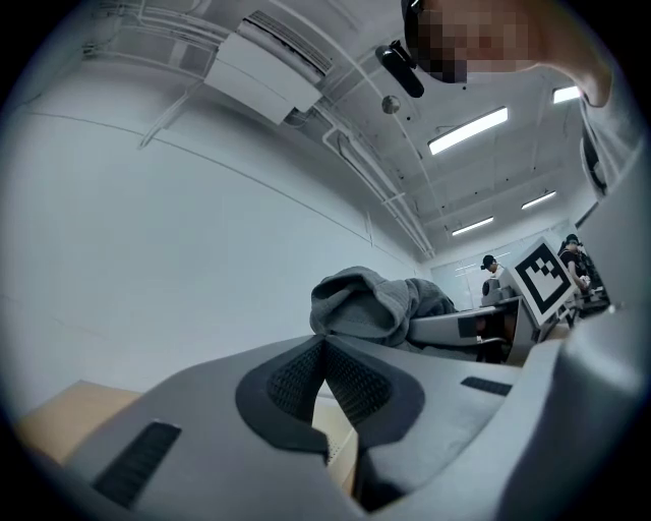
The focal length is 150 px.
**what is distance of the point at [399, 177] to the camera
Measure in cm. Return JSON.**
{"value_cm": 312}

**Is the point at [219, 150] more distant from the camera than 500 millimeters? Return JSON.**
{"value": true}

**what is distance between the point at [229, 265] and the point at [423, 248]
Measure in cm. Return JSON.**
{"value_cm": 483}

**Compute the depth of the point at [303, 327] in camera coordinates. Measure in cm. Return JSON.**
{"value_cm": 105}

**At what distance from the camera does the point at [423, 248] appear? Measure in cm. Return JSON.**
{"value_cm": 412}

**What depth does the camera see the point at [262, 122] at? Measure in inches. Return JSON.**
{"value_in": 54}

